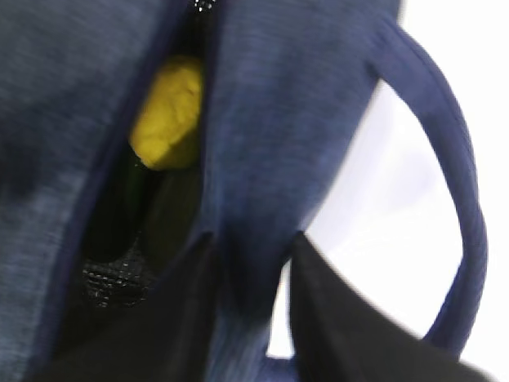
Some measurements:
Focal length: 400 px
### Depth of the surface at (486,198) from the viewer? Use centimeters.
approx. 37.1 cm

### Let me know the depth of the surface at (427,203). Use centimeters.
approx. 36.1 cm

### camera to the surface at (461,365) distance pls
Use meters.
approx. 0.061 m

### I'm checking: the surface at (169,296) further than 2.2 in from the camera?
yes

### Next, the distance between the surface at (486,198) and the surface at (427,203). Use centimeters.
approx. 5.9 cm

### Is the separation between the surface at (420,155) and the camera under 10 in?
no

